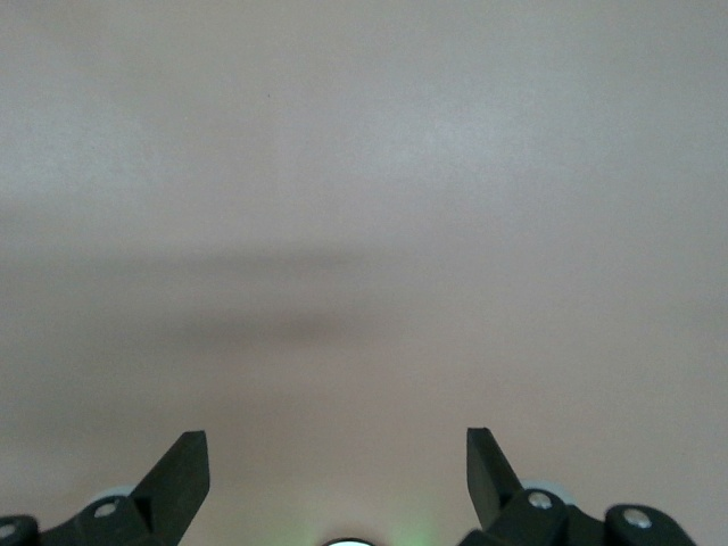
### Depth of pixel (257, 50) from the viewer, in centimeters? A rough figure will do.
About 56 centimeters.

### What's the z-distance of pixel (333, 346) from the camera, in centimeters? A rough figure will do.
About 64 centimeters.

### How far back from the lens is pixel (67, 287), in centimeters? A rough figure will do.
About 63 centimeters.

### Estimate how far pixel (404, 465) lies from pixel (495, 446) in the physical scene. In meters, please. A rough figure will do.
About 0.59 meters.

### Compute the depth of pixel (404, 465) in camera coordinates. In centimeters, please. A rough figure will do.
About 67 centimeters.

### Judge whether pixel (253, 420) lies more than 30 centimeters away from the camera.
Yes.

